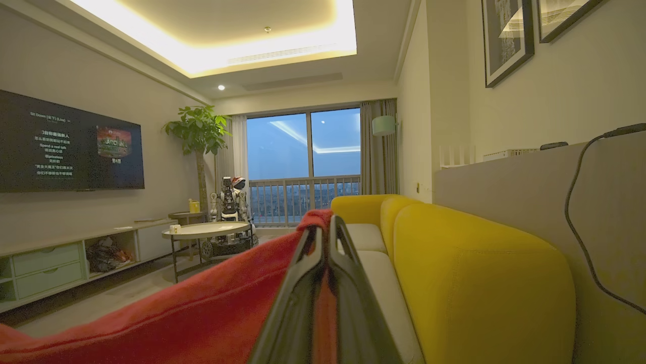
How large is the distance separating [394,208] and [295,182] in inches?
105.77

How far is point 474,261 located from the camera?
57.6 cm

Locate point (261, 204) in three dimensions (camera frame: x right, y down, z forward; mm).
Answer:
(-1109, 34, 4420)

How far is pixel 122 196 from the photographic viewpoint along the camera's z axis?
2.60 m

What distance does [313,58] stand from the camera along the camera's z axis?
3.03m

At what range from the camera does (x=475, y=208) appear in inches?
44.59

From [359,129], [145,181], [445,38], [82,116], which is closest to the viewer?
[445,38]

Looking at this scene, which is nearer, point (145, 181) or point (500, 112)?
point (500, 112)

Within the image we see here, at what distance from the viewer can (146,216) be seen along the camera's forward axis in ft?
9.41

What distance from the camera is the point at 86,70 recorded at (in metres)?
2.25

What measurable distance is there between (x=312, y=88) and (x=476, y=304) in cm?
390.5

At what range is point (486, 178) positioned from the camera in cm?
101.9

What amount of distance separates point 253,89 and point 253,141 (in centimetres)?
86.3

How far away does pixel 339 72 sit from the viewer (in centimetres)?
345.3

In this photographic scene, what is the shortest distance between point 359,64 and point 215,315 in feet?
12.06

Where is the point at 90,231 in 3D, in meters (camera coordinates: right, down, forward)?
(-2.079, 0.260, 2.156)

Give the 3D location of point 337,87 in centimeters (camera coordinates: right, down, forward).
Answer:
(21.5, -175.5, 380.4)

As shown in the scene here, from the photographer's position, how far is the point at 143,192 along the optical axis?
9.318 ft

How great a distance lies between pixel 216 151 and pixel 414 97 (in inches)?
104.09

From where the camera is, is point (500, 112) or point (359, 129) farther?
point (359, 129)

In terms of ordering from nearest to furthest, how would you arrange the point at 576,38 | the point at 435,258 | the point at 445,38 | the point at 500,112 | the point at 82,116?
1. the point at 435,258
2. the point at 576,38
3. the point at 500,112
4. the point at 445,38
5. the point at 82,116

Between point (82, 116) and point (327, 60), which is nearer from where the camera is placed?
point (82, 116)

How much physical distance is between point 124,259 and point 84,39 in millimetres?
2098
